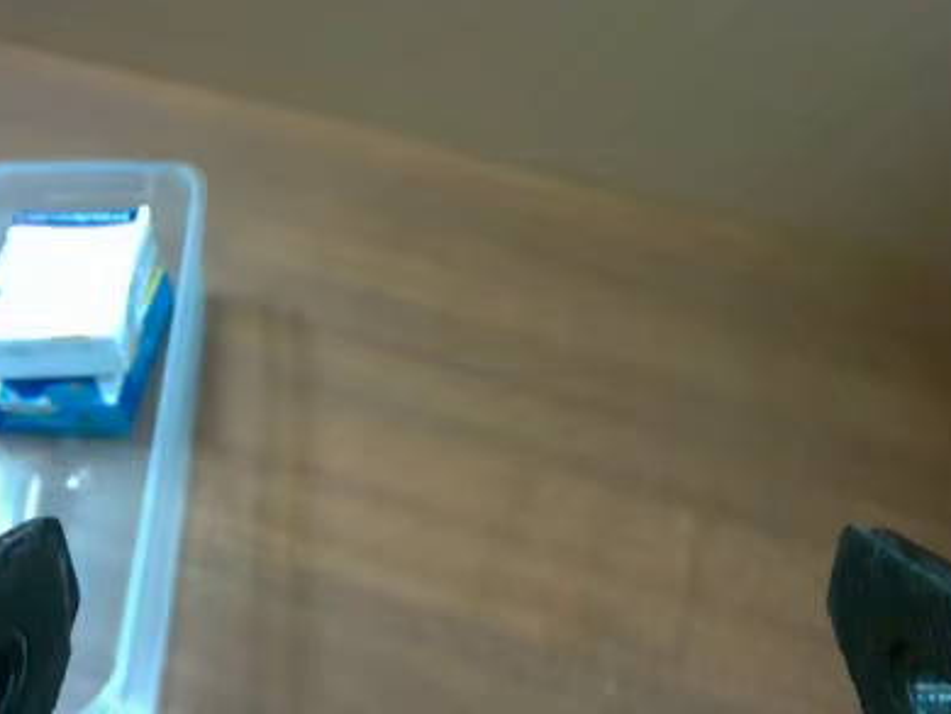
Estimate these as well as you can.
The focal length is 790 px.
Input: Am I to the right of the white Hansaplast box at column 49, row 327, meaning I should slide left?
Output: yep
Input: How far away along the pointing direction is the white Hansaplast box from the gripper fingertips (cm)? Roughly is fine.
Output: about 29cm
